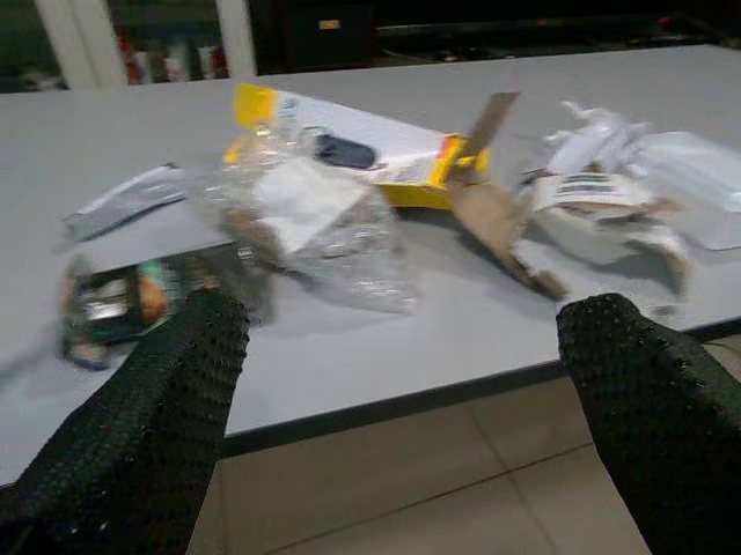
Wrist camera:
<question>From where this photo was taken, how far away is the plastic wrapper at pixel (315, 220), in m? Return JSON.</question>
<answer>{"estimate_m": 0.260}</answer>
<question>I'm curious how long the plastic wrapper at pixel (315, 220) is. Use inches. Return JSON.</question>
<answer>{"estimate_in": 5.2}</answer>
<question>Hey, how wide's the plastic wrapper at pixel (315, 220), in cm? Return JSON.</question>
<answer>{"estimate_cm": 7.1}</answer>
